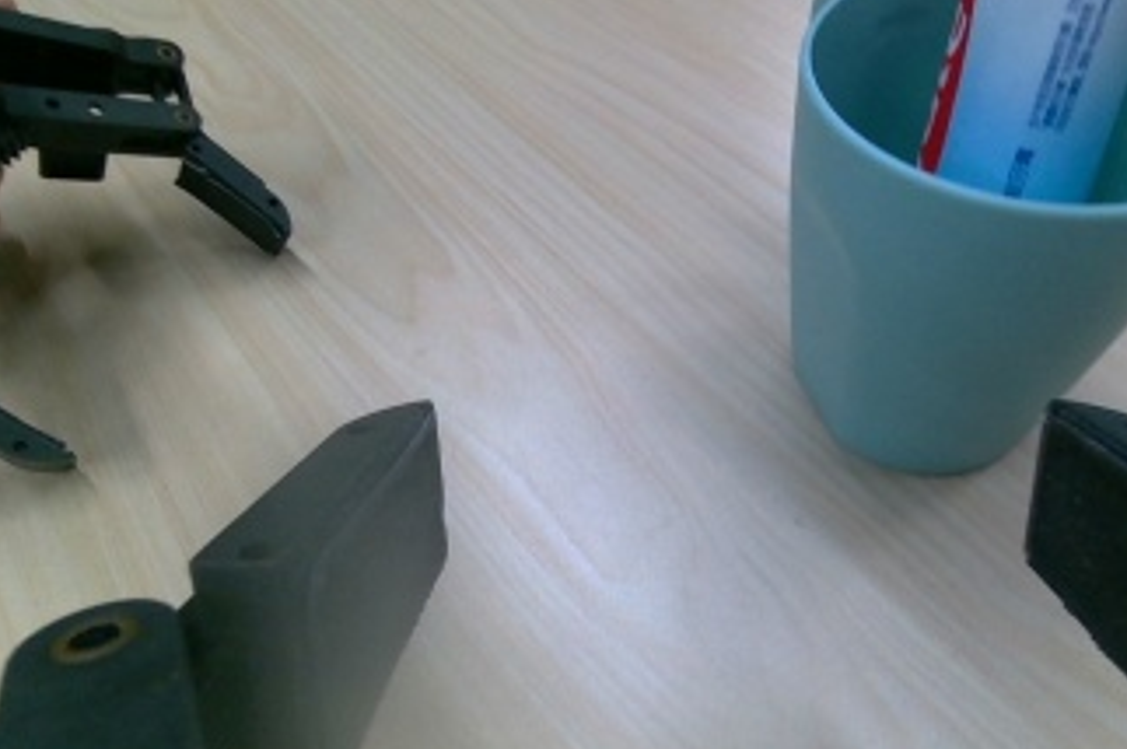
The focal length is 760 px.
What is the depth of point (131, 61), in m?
0.237
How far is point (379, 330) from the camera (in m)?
0.248
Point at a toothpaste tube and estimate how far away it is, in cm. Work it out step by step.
Location: (1048, 29)
Edge pixels: (950, 50), (1123, 96)
Span in pixels = √((1123 - 950)² + (96 - 50)²) = 179 px
Physical span ≈ 3.5 cm
Distance = focal length × physical span / span in pixels = 760 × 3.5 / 179 = 14.9 cm
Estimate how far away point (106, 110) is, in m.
0.227
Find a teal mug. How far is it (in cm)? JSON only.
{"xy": [971, 292], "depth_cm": 14.2}
